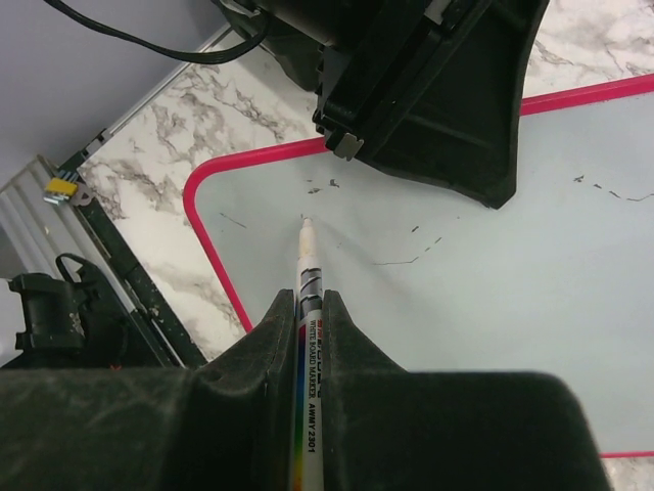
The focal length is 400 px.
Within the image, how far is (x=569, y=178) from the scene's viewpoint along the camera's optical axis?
17.6 cm

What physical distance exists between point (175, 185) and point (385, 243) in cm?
37.3

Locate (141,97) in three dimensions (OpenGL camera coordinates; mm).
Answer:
(-274, 218, -579)

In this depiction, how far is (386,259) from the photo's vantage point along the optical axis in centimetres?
20.7

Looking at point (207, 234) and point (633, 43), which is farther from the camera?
point (633, 43)

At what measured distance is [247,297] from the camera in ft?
0.753

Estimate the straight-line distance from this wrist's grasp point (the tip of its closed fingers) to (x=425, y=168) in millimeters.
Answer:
69

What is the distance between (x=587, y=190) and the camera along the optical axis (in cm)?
17.9

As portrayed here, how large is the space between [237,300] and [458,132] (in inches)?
5.89

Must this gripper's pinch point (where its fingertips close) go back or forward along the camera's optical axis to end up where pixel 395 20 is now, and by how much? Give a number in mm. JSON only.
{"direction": "back", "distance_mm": 42}

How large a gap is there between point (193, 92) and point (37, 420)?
56.4cm

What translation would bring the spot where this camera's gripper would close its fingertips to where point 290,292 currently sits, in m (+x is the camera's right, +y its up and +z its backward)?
(-0.008, 0.004, 0.006)

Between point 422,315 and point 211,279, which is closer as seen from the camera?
point 422,315

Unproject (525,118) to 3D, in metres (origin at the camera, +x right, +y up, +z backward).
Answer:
(0.080, 0.053, -0.162)

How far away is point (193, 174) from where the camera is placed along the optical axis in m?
0.187

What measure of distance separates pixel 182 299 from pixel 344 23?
1.297 feet

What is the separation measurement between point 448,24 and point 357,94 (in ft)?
0.104

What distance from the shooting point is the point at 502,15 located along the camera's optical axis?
11.9 centimetres

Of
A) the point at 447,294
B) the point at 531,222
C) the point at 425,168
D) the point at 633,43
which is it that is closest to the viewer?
the point at 425,168

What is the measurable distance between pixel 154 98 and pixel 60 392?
60.7cm

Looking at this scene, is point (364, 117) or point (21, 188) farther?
point (21, 188)

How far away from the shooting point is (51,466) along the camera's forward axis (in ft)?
0.099

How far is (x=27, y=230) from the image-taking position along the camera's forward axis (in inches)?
20.64

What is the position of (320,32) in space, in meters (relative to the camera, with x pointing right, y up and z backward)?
(-0.003, 0.066, -0.123)

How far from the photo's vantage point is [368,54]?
11.3cm

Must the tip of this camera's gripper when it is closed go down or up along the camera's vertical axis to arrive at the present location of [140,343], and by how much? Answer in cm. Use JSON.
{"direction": "down", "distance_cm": 8.7}

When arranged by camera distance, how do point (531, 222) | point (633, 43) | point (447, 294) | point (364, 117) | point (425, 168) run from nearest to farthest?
point (364, 117)
point (425, 168)
point (531, 222)
point (447, 294)
point (633, 43)
